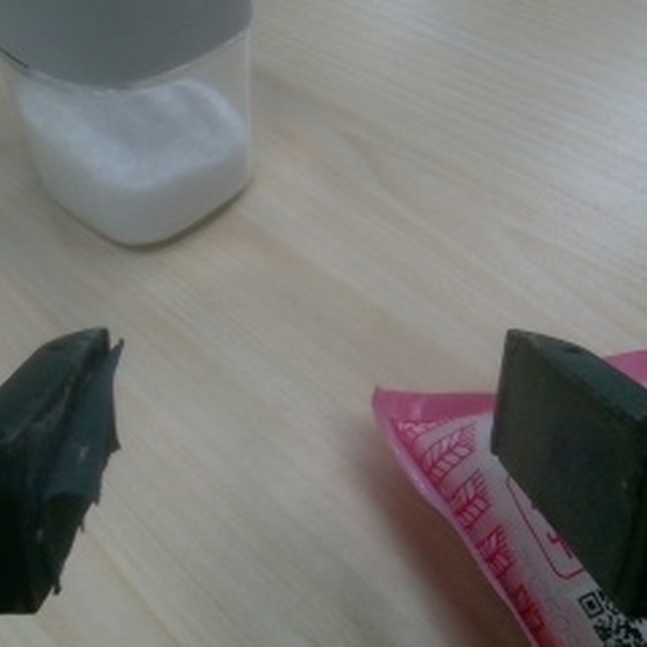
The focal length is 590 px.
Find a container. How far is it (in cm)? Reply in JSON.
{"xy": [130, 149], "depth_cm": 19.1}
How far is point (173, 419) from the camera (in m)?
0.18
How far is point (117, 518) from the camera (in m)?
0.16
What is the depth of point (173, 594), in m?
0.15
